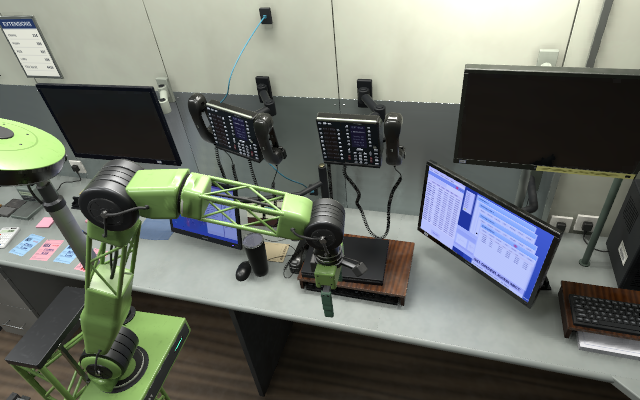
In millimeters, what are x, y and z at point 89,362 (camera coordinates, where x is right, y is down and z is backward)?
(-695, 490, -1328)

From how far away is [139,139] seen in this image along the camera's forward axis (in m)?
1.835

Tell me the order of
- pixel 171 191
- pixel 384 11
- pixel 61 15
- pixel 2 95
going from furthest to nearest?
pixel 2 95
pixel 61 15
pixel 384 11
pixel 171 191

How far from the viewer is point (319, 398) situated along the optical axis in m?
2.456

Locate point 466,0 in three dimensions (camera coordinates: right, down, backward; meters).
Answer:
(0.492, -0.670, -1.478)

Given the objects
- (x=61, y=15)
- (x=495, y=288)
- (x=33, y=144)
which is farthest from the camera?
(x=61, y=15)

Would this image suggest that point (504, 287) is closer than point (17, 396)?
Yes

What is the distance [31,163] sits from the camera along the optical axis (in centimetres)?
110.2

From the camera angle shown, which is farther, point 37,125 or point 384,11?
point 37,125

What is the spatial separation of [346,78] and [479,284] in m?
0.988

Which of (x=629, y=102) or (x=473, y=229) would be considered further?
(x=473, y=229)

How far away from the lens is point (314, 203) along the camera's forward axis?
0.977m

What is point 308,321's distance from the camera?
1.722 metres

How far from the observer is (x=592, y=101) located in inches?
47.01

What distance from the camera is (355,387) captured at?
2485 mm

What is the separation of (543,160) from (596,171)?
0.155 metres

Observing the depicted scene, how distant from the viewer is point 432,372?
2.510 meters

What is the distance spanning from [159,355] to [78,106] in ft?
3.473

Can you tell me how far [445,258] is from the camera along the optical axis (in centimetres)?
189.6

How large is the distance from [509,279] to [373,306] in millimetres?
512

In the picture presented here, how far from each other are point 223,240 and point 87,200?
1.086 metres

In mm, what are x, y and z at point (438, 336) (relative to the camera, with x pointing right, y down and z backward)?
(432, 498, -1607)

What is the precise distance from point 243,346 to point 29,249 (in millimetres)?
1179
